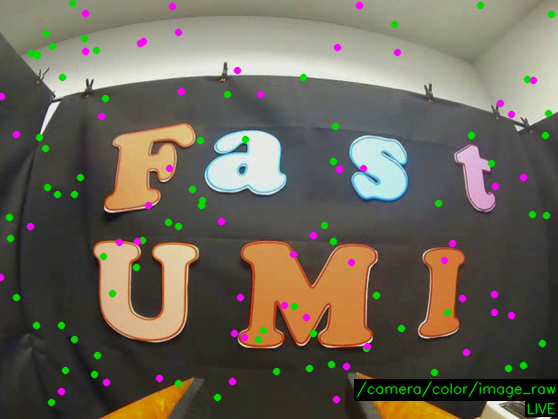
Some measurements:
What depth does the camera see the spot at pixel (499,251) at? Roughly 79.2 cm
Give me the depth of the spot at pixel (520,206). Roughly 85.3 cm
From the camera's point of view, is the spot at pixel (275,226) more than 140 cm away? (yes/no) No
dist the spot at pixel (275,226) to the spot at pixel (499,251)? Roughly 77.0 cm
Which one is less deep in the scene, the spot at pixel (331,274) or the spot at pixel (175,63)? The spot at pixel (331,274)
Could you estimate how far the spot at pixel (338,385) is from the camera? Roughly 65.6 cm
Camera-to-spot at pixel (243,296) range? Roughly 70.8 cm
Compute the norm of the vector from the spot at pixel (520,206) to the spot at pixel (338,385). Roughly 98.2 cm
